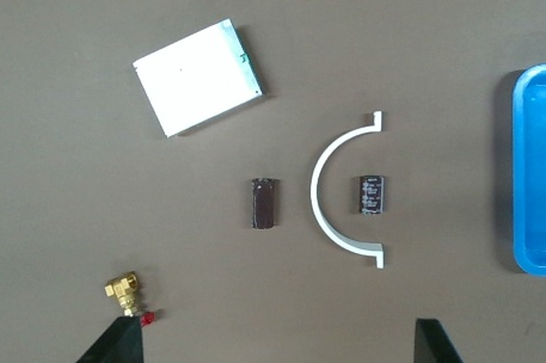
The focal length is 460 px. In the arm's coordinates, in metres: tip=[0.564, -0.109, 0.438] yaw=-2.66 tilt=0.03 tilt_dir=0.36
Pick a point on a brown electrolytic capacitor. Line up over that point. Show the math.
Brown electrolytic capacitor: pixel (264, 186)
Where the gripper would land: (308, 189)
Error right in the picture: about -0.055 m
Error up in the picture: about 0.004 m
Picture right, in the arm's axes = (cos(yaw), sin(yaw)) = (cos(-2.66), sin(-2.66)) = (-0.886, -0.463)
Picture up, in the arm's axes = (-sin(yaw), cos(yaw)) = (0.463, -0.886)
Move = error right * picture right + error up * picture up = -0.055 * (-0.886, -0.463) + 0.004 * (0.463, -0.886) = (0.051, 0.022) m
Goal = tip + move = (0.564, -0.109) + (0.051, 0.022) = (0.615, -0.087) m
Distance to move = sqrt(0.051^2 + 0.022^2) = 0.056 m
Lined up already (within 0.02 m)? 0.056 >= 0.02, so no
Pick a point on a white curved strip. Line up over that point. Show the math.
White curved strip: pixel (373, 250)
Where the gripper would land: (308, 189)
Error right in the picture: about 0.082 m
Error up in the picture: about -0.080 m
Picture right, in the arm's axes = (cos(yaw), sin(yaw)) = (cos(-2.66), sin(-2.66)) = (-0.886, -0.463)
Picture up, in the arm's axes = (-sin(yaw), cos(yaw)) = (0.463, -0.886)
Move = error right * picture right + error up * picture up = 0.082 * (-0.886, -0.463) + (-0.080) * (0.463, -0.886) = (-0.110, 0.033) m
Goal = tip + move = (0.564, -0.109) + (-0.110, 0.033) = (0.454, -0.076) m
Distance to move = sqrt((-0.110)^2 + 0.033^2) = 0.115 m
Lined up already (within 0.02 m)? 0.115 >= 0.02, so no
